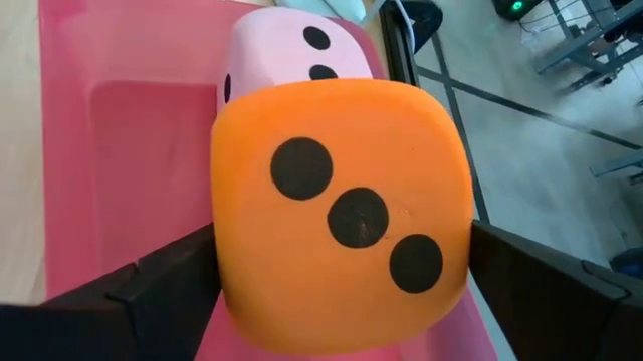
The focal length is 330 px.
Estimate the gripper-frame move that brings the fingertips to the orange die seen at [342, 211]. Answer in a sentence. The move is 0.5 cm left, 1.8 cm up and 2.0 cm back.
